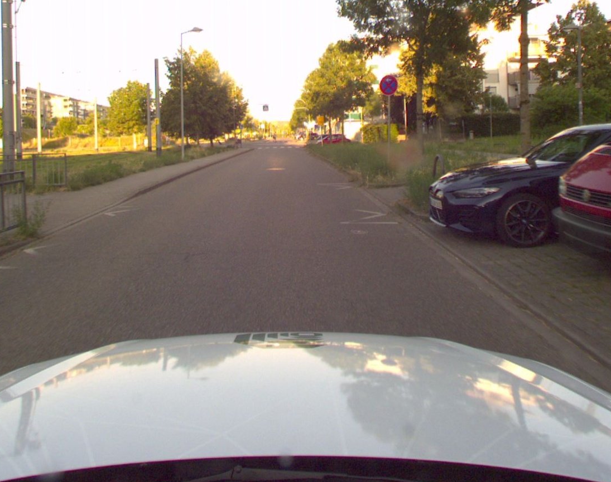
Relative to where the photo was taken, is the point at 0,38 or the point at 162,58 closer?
the point at 0,38

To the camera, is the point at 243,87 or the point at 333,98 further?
the point at 243,87

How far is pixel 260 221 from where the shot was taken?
941 centimetres

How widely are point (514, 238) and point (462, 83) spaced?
36651 millimetres

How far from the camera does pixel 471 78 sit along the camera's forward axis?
4174 centimetres

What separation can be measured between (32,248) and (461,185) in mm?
6044

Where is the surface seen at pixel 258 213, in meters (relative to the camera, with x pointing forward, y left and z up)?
(10.19, 0.89, 0.53)

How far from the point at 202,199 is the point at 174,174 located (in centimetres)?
768

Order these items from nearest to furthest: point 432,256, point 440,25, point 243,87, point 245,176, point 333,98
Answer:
1. point 432,256
2. point 440,25
3. point 245,176
4. point 333,98
5. point 243,87

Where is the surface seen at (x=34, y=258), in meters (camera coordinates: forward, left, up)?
(7.03, 3.53, -0.23)

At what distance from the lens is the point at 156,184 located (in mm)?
16143

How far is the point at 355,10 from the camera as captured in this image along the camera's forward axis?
55.4ft

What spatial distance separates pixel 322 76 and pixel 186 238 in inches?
1410

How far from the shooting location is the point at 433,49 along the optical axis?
16.2 m

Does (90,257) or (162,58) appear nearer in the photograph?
(90,257)

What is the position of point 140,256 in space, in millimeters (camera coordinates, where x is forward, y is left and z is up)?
(6959, 2122, -187)

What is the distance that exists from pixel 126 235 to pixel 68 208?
3948 millimetres

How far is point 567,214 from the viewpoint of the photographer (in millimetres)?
5518

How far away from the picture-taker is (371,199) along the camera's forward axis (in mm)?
12192

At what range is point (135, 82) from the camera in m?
61.3

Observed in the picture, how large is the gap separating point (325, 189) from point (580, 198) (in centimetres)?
935

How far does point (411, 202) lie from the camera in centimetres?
1021

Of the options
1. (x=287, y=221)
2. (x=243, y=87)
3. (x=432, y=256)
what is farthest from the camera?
(x=243, y=87)
